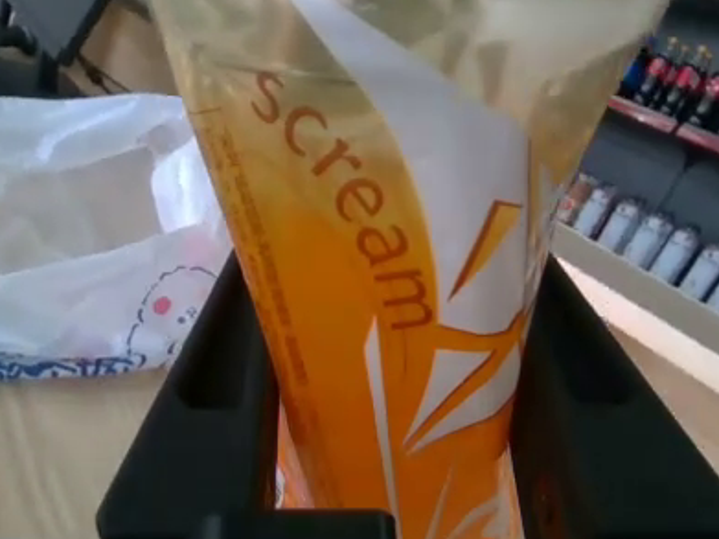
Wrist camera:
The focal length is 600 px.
Query: For the spot at (559, 337) and the spot at (699, 508), whose distance to the camera is larger?
Result: The spot at (559, 337) is the more distant one.
Query: The spot at (350, 332) is how far from the camera? Answer in centimetres.
Result: Close to 7.6 cm.
Query: Of the spot at (89, 378) and the spot at (206, 481), which has the smaller depth?
Result: The spot at (206, 481) is nearer.
Query: I need to know if the spot at (486, 302) is closer than 12 cm to the camera.
Result: Yep.
